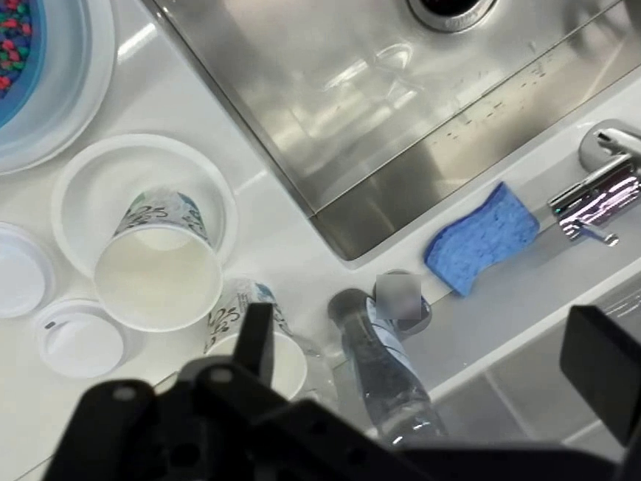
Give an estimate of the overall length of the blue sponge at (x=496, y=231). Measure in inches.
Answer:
4.3 inches
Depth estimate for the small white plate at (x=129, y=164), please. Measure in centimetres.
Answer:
45.1 centimetres
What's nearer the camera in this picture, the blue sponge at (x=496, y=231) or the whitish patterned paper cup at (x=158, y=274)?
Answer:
the whitish patterned paper cup
